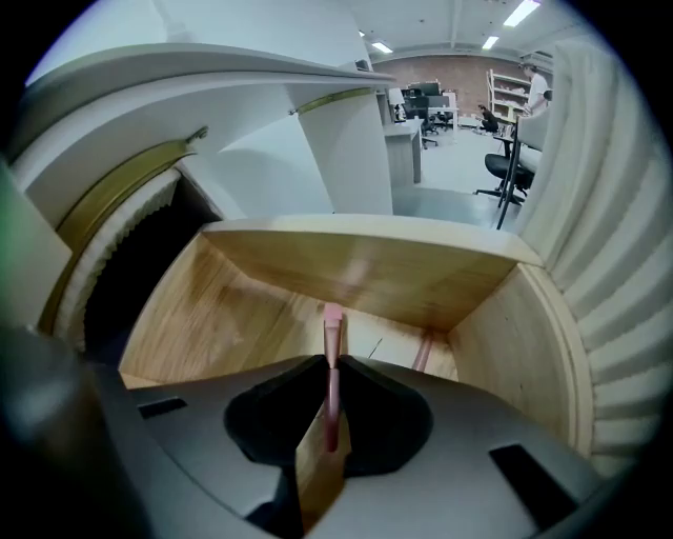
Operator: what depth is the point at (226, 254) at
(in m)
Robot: around 0.168m
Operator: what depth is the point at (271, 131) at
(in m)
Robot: around 0.528m
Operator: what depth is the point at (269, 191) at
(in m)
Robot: around 0.645m
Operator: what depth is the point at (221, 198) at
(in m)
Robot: around 0.145m
